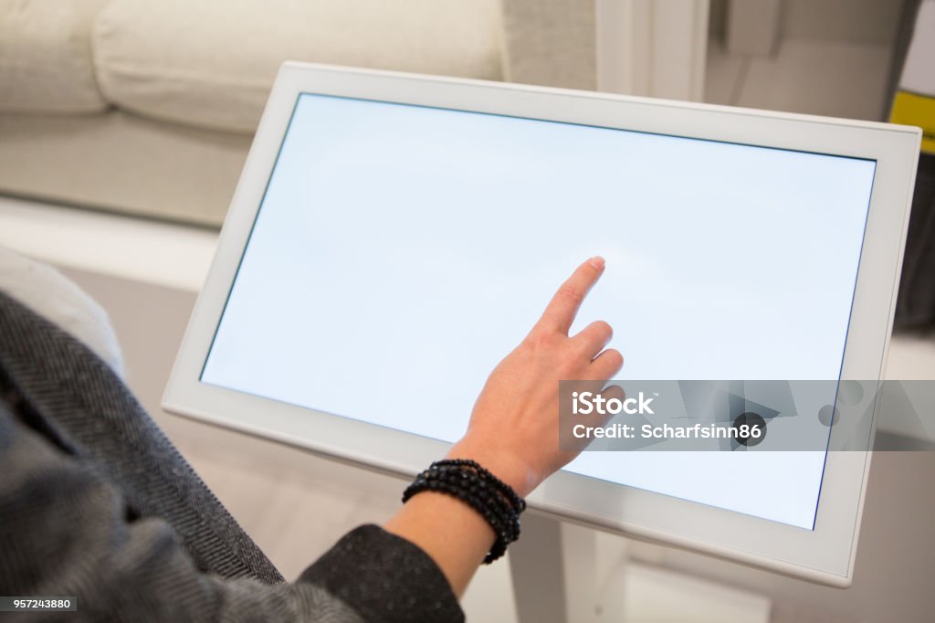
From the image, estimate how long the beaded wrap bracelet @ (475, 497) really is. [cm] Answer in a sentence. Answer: Tip to tip, the beaded wrap bracelet @ (475, 497) measures about 7.0 centimeters.
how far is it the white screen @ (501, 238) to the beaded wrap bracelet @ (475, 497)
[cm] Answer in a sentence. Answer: The real-world distance between the white screen @ (501, 238) and the beaded wrap bracelet @ (475, 497) is approximately 25.5 centimeters.
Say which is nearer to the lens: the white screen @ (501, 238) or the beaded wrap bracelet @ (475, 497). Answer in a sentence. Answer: Comparing how far the white screen @ (501, 238) and the beaded wrap bracelet @ (475, 497) are from the camera, the nearer is the beaded wrap bracelet.
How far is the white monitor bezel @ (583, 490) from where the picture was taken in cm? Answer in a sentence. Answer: The camera sees the white monitor bezel @ (583, 490) at a depth of 83.3 centimeters.
